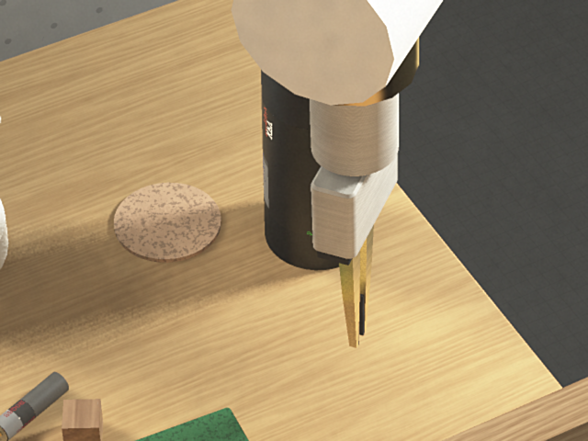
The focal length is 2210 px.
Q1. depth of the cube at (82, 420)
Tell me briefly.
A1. Approximately 1.63 m.

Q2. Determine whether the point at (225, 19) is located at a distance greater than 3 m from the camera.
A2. nope

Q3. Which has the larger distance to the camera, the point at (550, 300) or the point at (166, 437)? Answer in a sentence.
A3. The point at (550, 300) sits farther back.

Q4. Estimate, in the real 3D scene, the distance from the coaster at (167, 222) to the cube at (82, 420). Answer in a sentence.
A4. They're about 0.23 m apart.

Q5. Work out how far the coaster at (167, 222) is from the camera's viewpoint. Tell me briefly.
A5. Estimated at 1.81 m.

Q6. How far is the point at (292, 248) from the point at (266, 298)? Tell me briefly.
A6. approx 0.05 m

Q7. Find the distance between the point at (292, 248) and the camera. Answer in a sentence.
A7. Its depth is about 1.76 m.

